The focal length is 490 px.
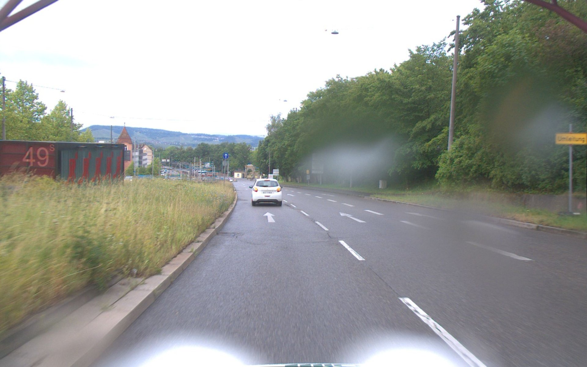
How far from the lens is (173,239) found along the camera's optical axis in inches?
370

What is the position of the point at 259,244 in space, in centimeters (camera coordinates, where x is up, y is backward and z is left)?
(-145, -1172, 93)

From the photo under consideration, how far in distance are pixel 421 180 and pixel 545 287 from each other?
3880cm

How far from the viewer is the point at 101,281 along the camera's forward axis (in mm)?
5755

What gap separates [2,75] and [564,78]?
6160 centimetres

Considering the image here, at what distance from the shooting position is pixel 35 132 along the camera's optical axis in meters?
68.7

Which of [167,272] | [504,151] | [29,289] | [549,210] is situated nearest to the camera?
[29,289]

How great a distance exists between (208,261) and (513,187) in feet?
56.0

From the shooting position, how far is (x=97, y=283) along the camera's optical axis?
5806 millimetres

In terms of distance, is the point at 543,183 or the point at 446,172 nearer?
the point at 543,183

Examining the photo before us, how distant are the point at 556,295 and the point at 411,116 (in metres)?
36.5

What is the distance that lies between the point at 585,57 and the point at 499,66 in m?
3.39

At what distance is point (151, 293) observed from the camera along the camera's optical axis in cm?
617

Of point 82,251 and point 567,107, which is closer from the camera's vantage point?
point 82,251

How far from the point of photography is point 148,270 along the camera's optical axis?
709 cm

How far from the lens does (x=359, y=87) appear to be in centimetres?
5267

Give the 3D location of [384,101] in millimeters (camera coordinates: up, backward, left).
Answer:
(6473, -42550, -7463)

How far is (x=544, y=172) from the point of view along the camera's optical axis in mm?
19512

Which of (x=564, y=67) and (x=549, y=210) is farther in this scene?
(x=564, y=67)

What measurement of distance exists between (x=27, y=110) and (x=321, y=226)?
67129 millimetres

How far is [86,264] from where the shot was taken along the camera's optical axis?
18.3ft

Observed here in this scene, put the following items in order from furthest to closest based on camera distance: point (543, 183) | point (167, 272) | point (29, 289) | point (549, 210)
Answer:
point (543, 183)
point (549, 210)
point (167, 272)
point (29, 289)

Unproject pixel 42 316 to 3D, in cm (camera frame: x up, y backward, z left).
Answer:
(-118, -451, 233)
